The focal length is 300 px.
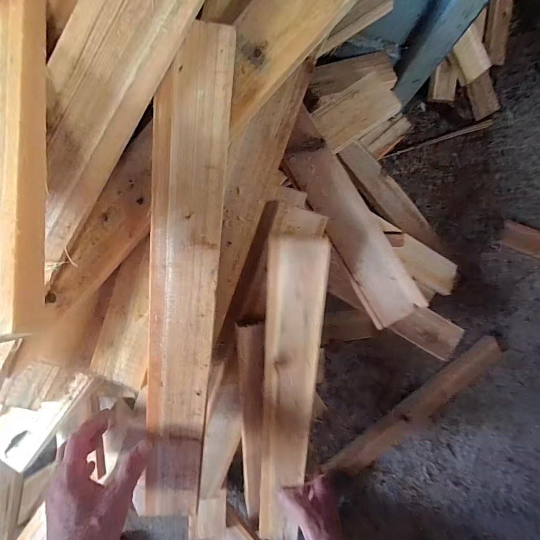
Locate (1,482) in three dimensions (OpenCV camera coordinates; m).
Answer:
(-0.474, 0.376, 0.534)

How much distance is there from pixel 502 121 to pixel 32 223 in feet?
2.881

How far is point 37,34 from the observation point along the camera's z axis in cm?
20.5

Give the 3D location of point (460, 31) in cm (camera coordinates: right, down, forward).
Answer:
(24.3, -30.4, 38.5)

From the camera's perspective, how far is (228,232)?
12.59 inches

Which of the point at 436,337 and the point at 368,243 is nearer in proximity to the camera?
the point at 368,243

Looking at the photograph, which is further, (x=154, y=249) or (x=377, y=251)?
(x=377, y=251)

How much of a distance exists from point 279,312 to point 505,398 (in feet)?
2.058

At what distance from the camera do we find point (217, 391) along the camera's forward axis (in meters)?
0.423

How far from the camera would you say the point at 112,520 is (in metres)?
0.262

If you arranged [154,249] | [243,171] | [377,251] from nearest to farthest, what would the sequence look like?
[154,249], [243,171], [377,251]

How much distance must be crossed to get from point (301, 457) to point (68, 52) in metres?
0.494

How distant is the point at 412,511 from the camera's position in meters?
0.619

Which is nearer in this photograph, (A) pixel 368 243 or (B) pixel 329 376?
(A) pixel 368 243

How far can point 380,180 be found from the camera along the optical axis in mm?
532

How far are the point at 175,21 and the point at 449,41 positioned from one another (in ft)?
1.249

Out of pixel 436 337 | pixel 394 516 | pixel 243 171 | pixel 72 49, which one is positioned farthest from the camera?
pixel 394 516

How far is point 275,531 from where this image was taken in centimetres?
47.4

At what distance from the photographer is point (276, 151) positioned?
0.312m

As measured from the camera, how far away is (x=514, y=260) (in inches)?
25.94

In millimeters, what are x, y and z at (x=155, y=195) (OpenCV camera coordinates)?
(-99, -64, 261)

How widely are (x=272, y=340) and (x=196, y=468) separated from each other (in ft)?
0.534
